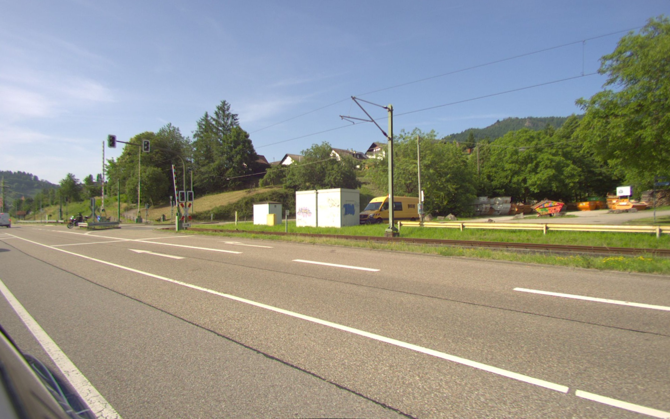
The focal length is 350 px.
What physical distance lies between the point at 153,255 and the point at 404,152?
37472 mm

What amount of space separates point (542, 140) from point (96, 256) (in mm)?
64233

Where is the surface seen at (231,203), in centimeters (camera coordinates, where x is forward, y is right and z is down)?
(6573, -1863, -83)

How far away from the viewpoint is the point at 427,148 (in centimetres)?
4587

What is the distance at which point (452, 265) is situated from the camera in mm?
9261

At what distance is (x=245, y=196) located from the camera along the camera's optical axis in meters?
70.1

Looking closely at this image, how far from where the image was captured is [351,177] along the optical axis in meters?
71.9

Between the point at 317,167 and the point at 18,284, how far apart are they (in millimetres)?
63273

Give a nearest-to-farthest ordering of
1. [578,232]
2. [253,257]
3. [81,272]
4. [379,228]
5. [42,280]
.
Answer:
[42,280]
[81,272]
[253,257]
[578,232]
[379,228]

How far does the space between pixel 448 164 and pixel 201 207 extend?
46.4 metres

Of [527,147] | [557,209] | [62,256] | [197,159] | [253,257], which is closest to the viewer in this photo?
[253,257]

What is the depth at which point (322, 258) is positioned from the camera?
11.1m

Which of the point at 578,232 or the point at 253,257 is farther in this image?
the point at 578,232

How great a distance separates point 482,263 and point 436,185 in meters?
38.5

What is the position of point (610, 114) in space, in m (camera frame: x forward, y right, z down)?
(19.54, 15.76, -5.14)

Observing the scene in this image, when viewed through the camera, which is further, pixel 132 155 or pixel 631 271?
pixel 132 155

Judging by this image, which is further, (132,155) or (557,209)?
(132,155)

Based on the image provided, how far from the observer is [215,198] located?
2913 inches

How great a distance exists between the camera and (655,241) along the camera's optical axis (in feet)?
45.0

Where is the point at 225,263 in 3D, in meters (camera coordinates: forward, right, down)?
(10.37, -3.10, 1.61)

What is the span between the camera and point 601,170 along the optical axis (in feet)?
199

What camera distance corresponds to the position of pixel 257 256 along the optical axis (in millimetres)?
11848

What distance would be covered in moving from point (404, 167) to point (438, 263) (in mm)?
36006
